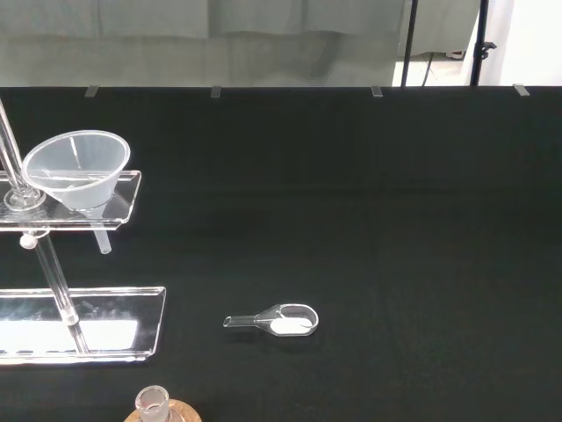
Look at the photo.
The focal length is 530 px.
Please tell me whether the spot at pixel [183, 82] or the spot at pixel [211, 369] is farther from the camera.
Probably the spot at pixel [183, 82].
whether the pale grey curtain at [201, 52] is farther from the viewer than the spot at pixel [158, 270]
Yes
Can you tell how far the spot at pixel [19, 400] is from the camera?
I'd say 21.1 in.
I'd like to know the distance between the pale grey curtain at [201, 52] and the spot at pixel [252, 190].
The distance is about 28.5 in.
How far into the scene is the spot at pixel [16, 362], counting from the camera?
About 22.4 in from the camera.
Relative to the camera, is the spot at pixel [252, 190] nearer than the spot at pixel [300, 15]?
Yes
